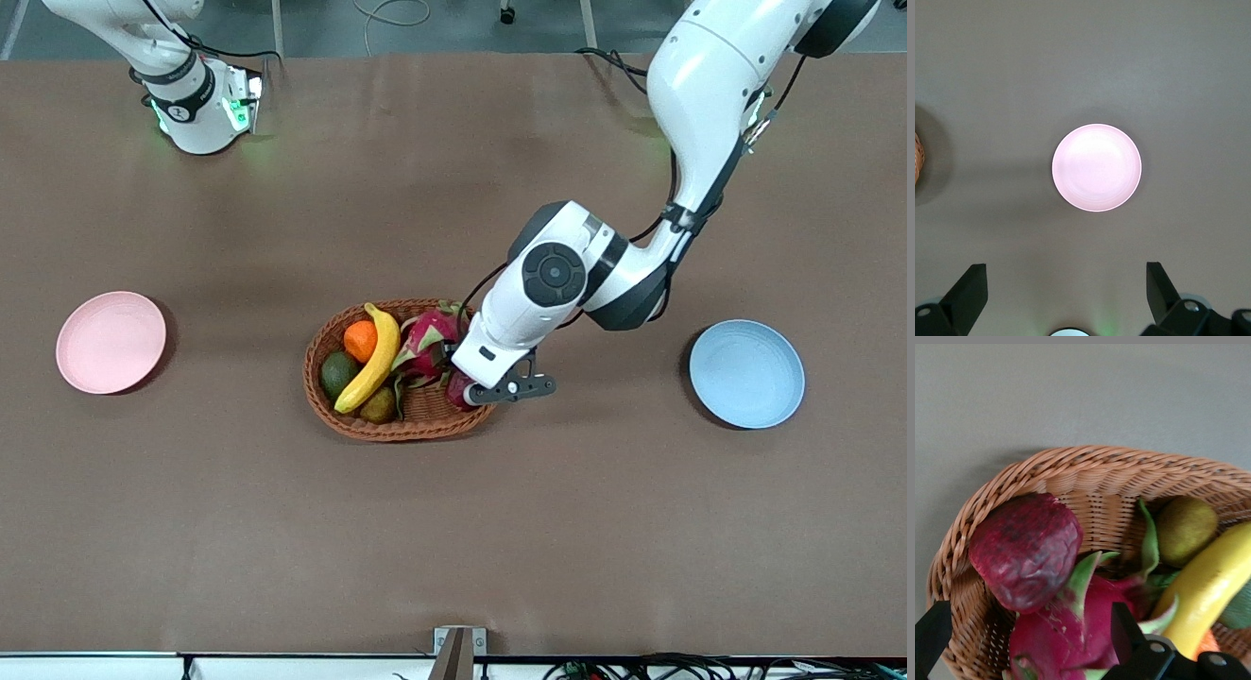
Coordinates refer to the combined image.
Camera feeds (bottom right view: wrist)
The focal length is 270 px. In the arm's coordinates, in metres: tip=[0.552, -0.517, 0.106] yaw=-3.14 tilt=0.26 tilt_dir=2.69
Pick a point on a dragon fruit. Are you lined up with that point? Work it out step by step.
Dragon fruit: pixel (1067, 631)
Spot straight below the gripper: (1027, 608)
Offset right in the image ~ 0.025 m
Offset up in the image ~ -0.019 m
Image right, in the arm's axes = (cos(yaw), sin(yaw)) = (cos(-3.14), sin(-3.14)) = (-1.000, -0.002)
Image up, in the arm's axes = (-sin(yaw), cos(yaw)) = (0.002, -1.000)
Move = offset right * image right + offset up * image up = 0.025 * (-1.000, -0.002) + (-0.019) * (0.002, -1.000) = (-0.025, 0.019) m
New position = tip + move = (0.552, -0.517) + (-0.025, 0.019) = (0.527, -0.498) m
Length of the move = sqrt((-0.025)**2 + 0.019**2) = 0.031 m
Lined up (within 0.02 m)? 0.031 >= 0.02, so no
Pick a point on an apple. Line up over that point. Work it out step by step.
Apple: pixel (1024, 551)
Spot straight below the gripper: (1027, 608)
Offset right in the image ~ -0.001 m
Offset up in the image ~ 0.039 m
Image right, in the arm's axes = (cos(yaw), sin(yaw)) = (cos(-3.14), sin(-3.14)) = (-1.000, -0.002)
Image up, in the arm's axes = (-sin(yaw), cos(yaw)) = (0.002, -1.000)
Move = offset right * image right + offset up * image up = -0.001 * (-1.000, -0.002) + 0.039 * (0.002, -1.000) = (0.001, -0.039) m
New position = tip + move = (0.552, -0.517) + (0.001, -0.039) = (0.553, -0.556) m
Length of the move = sqrt(0.001**2 + (-0.039)**2) = 0.039 m
Lined up already (within 0.02 m)? 0.039 >= 0.02, so no
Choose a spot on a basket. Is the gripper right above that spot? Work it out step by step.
Basket: pixel (1102, 477)
Spot straight below the gripper: (1027, 608)
Offset right in the image ~ 0.071 m
Offset up in the image ~ 0.079 m
Image right, in the arm's axes = (cos(yaw), sin(yaw)) = (cos(-3.14), sin(-3.14)) = (-1.000, -0.002)
Image up, in the arm's axes = (-sin(yaw), cos(yaw)) = (0.002, -1.000)
Move = offset right * image right + offset up * image up = 0.071 * (-1.000, -0.002) + 0.079 * (0.002, -1.000) = (-0.071, -0.079) m
New position = tip + move = (0.552, -0.517) + (-0.071, -0.079) = (0.481, -0.596) m
Length of the move = sqrt((-0.071)**2 + (-0.079)**2) = 0.106 m
Lined up (within 0.02 m)? 0.106 >= 0.02, so no
